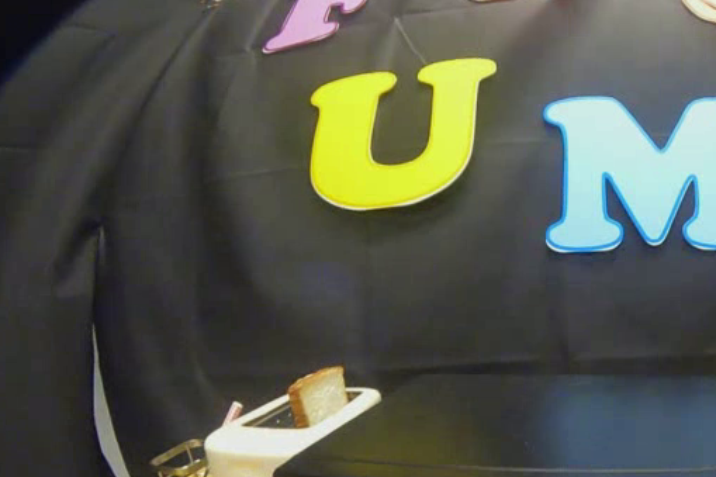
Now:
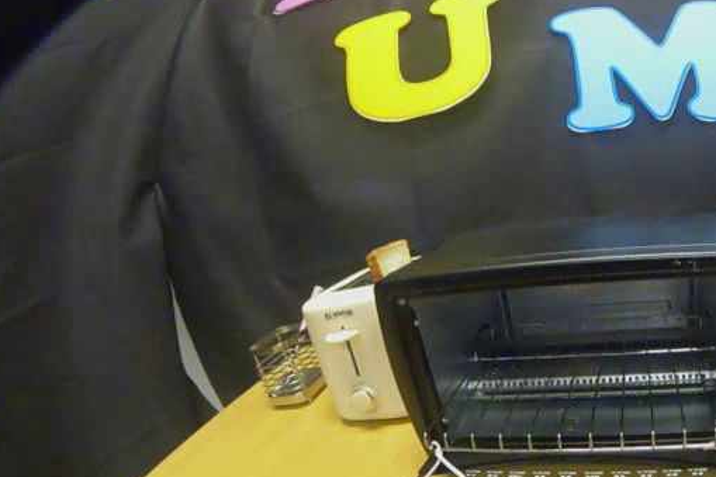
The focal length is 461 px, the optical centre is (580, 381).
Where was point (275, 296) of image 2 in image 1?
[196, 393]
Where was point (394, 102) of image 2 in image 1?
[357, 185]
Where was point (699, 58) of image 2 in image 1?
[703, 170]
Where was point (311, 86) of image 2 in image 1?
[276, 148]
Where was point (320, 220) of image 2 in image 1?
[255, 313]
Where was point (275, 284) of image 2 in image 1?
[198, 379]
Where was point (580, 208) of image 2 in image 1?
[547, 341]
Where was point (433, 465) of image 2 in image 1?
out of view
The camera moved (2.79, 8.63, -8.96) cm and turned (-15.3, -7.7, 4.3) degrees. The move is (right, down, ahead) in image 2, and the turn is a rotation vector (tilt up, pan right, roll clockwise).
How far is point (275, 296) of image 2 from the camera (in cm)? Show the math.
Match in image 1: (196, 393)
Lens distortion: too large to triangulate
Depth by eye ≈ 75.9 cm
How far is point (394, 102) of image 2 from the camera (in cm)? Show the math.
Match in image 1: (357, 185)
Lens distortion: too large to triangulate
Depth by eye ≈ 61.7 cm
